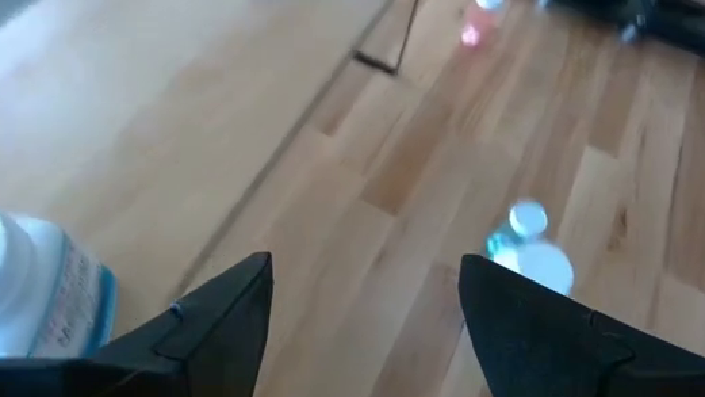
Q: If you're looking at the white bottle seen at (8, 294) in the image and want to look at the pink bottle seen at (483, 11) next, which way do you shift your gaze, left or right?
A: right
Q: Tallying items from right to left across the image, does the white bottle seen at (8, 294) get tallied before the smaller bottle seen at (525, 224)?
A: no
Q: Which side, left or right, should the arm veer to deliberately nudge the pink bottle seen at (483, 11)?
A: right
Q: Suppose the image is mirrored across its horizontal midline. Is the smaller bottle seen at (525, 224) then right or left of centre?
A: right
